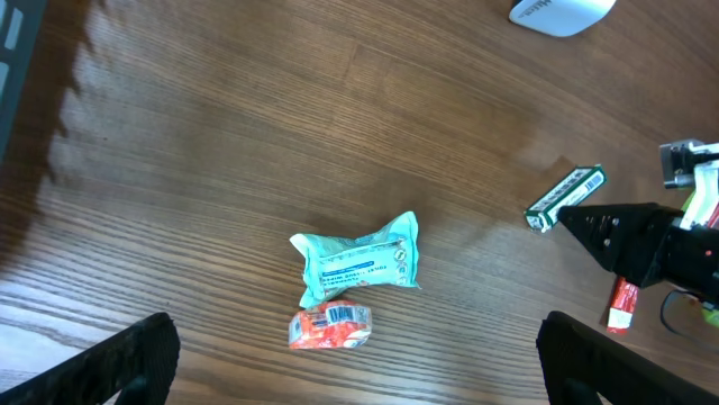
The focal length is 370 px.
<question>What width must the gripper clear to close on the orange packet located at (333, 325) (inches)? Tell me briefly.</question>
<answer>roughly 1.6in</answer>
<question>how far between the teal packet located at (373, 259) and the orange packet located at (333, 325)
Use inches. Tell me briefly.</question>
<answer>About 2.8in.</answer>
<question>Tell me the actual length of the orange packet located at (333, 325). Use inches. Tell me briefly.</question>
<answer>close to 2.9in</answer>
